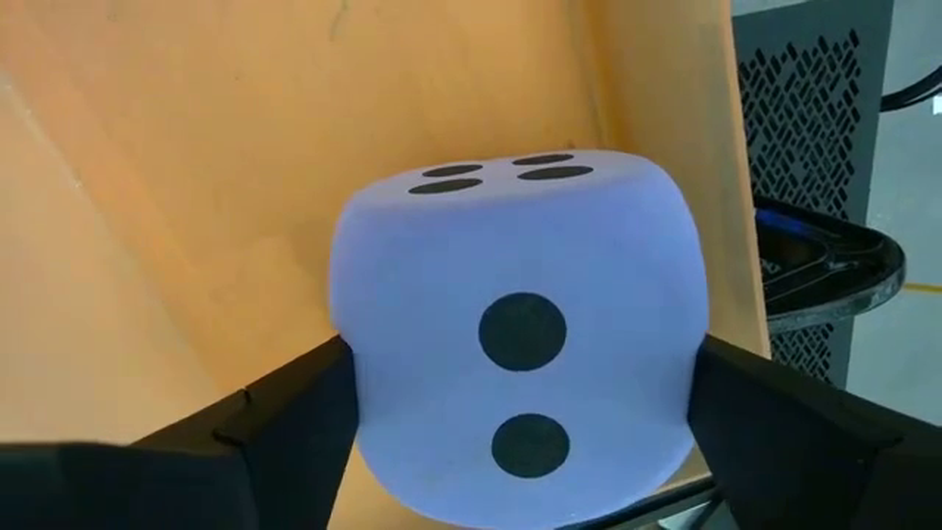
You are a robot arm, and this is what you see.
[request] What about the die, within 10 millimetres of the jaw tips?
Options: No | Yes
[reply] No
